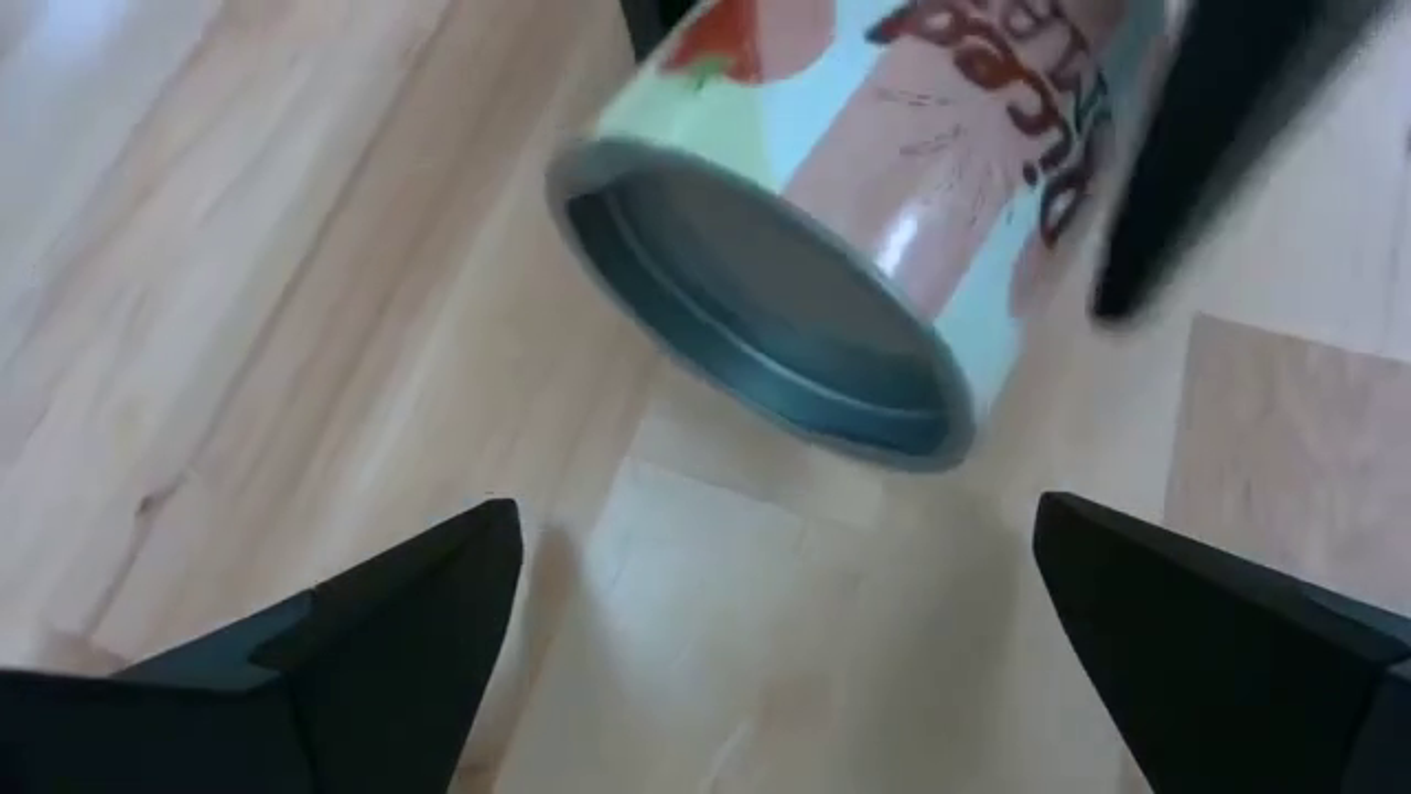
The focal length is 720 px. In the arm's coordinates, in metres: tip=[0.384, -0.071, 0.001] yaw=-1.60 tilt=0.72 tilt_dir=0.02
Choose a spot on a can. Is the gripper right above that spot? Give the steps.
Can: at (825, 190)
Spot straight below the gripper: (776, 541)
Gap right in the picture ≈ 0.003 m
Gap up in the picture ≈ 0.024 m
Picture right, in the arm's axes = (cos(yaw), sin(yaw)) = (cos(-1.60), sin(-1.60)) = (-0.029, -1.000)
Picture up, in the arm's axes = (-sin(yaw), cos(yaw)) = (1.000, -0.029)
Move = gap right × picture right + gap up × picture up = 0.003 × (-0.029, -1.000) + 0.024 × (1.000, -0.029) = (0.024, -0.004) m
New position = tip + move = (0.384, -0.071) + (0.024, -0.004) = (0.408, -0.075) m
Length of the move = √(0.024² + (-0.004)²) = 0.024 m
Lined up (within 0.02 m)? 0.024 ≥ 0.02, so no
